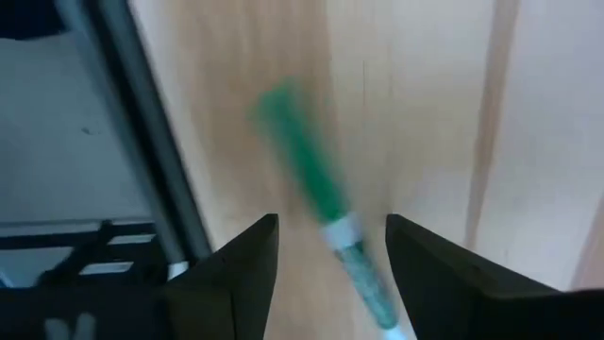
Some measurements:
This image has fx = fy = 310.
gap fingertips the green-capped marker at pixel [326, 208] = 0.007 m
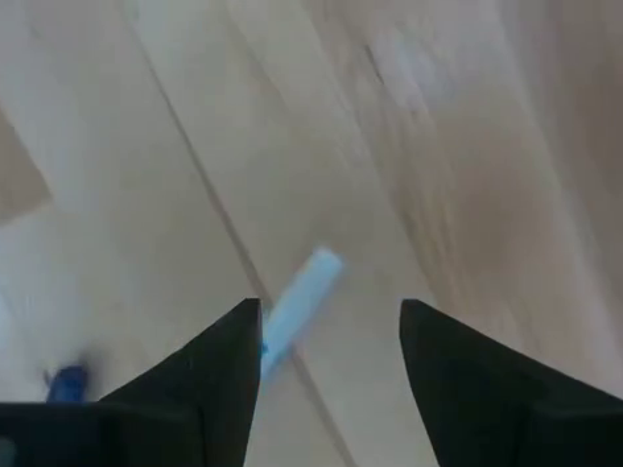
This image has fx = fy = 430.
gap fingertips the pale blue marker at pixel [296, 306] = 0.022 m
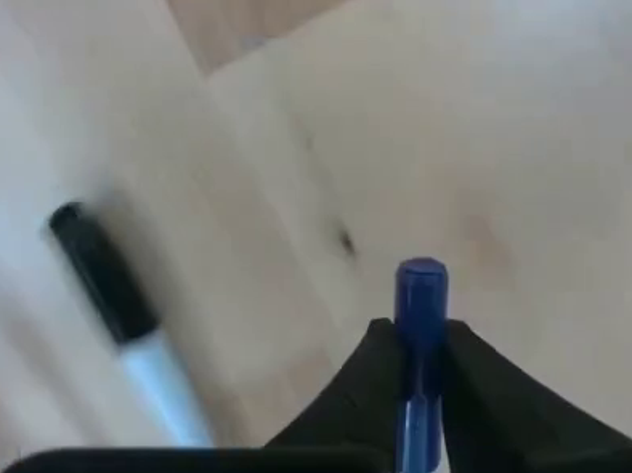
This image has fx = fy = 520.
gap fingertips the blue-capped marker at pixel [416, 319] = 0.010 m
